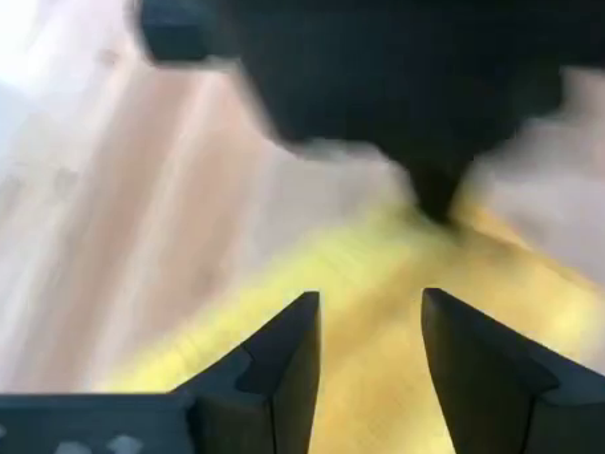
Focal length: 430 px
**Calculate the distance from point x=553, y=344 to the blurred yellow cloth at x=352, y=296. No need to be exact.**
About 8cm

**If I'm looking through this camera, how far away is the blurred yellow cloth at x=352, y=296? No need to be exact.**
About 17cm

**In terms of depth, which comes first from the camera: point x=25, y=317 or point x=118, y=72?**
Point x=25, y=317

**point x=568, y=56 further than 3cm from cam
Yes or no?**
Yes

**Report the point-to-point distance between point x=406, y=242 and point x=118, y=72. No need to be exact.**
About 18cm

